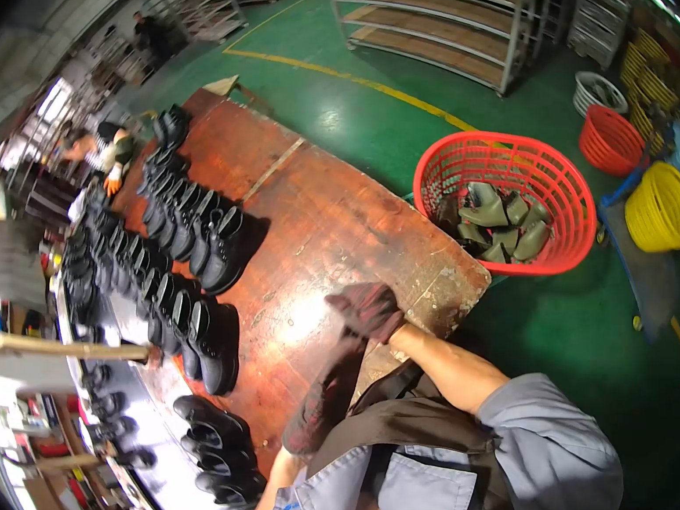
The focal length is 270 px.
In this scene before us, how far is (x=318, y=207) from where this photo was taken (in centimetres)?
80.5

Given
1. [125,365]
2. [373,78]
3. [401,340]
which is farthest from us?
[373,78]

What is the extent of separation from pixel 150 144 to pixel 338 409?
1.66 meters

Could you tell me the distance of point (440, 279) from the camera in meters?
0.66

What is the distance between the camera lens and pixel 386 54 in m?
1.80

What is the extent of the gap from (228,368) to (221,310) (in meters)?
0.17

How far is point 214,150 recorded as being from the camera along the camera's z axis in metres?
1.02

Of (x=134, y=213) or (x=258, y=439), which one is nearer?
(x=258, y=439)

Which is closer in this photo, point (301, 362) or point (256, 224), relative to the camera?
point (301, 362)

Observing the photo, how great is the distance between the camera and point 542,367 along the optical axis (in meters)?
1.07

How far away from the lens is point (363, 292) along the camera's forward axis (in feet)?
1.33

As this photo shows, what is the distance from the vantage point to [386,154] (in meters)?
1.73

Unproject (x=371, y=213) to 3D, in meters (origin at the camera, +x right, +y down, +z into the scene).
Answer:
(0.087, -0.117, 0.756)

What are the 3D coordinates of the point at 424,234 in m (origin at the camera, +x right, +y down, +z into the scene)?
(0.227, -0.057, 0.700)

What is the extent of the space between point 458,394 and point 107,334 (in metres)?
1.68

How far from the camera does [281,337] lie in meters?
0.73

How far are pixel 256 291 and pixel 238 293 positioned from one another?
69 mm

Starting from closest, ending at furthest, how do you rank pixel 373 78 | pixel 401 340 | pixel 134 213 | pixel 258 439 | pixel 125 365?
pixel 401 340 → pixel 258 439 → pixel 125 365 → pixel 134 213 → pixel 373 78

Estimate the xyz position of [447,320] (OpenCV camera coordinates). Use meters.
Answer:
(0.270, 0.163, 0.628)

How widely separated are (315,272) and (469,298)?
41.9 cm

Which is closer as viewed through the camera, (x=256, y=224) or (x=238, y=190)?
(x=256, y=224)

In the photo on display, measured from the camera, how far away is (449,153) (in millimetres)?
839

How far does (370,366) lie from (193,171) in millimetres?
1043
